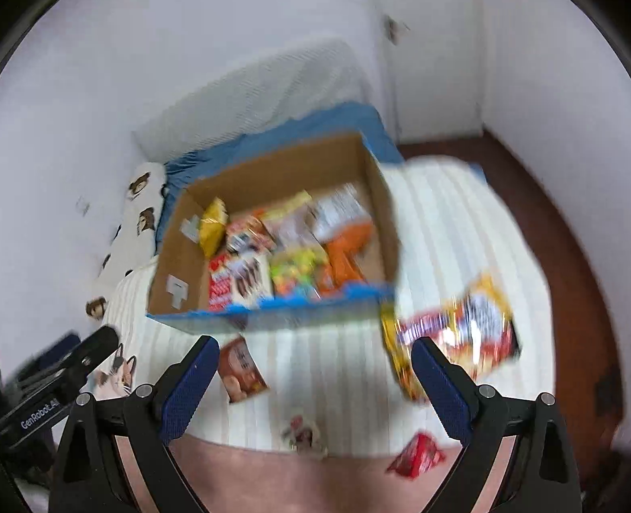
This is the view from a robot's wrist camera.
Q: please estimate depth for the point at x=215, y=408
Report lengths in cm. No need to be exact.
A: Roughly 30 cm.
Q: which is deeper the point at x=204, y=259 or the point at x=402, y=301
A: The point at x=204, y=259, by depth.
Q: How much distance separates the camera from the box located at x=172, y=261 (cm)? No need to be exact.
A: Roughly 36 cm from the viewpoint.
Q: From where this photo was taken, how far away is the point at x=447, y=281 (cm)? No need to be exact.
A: Roughly 30 cm from the viewpoint.
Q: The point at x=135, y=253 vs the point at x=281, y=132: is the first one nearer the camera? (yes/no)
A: yes
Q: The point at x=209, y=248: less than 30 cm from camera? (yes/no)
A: no
